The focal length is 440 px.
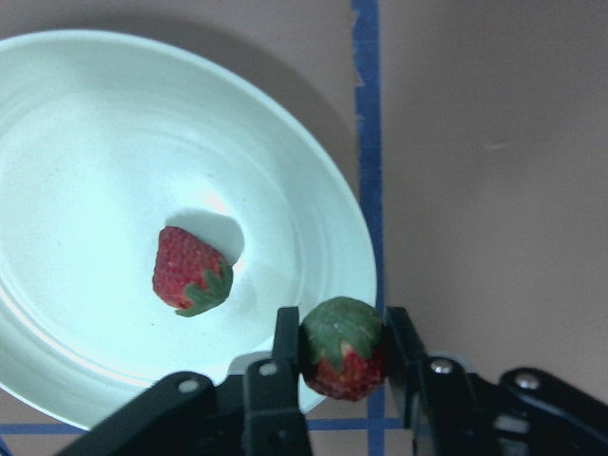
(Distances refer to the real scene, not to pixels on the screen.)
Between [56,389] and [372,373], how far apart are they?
175 mm

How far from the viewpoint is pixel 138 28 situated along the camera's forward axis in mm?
161

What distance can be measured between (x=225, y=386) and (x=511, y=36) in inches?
5.88

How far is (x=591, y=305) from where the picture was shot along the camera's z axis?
0.211 metres

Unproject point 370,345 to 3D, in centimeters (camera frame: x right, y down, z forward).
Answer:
(1.8, 3.7, 13.6)

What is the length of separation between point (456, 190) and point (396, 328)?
76mm

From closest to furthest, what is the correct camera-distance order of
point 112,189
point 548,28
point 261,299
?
point 548,28 → point 112,189 → point 261,299

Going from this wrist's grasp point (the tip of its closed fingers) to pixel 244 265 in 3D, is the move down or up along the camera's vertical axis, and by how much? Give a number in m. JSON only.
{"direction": "up", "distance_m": 0.021}

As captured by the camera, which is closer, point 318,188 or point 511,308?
point 318,188

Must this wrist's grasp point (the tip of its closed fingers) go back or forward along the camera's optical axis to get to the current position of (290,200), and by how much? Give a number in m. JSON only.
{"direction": "forward", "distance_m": 0.020}

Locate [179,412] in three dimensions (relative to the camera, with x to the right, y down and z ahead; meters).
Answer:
(-0.028, 0.040, 0.095)

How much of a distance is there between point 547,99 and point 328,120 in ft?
0.272

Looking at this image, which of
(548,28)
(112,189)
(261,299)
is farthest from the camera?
(261,299)

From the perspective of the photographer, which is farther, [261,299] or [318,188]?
[261,299]

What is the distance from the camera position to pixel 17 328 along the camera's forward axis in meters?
0.214

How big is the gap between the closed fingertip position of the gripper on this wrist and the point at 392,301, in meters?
0.061

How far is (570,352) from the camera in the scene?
0.224m

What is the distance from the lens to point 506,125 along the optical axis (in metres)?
0.172

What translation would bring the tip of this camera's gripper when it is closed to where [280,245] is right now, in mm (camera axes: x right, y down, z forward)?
(-25, -30, 33)

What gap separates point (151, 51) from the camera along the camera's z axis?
0.483ft

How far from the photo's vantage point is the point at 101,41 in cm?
14.5

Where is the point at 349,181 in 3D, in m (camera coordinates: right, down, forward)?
(0.016, -0.018, 0.185)

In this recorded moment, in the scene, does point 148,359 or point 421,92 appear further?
point 148,359

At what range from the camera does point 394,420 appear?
25.3 cm

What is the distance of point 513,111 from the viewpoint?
170mm

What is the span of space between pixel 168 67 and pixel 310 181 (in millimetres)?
64

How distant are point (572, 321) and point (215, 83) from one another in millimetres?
196
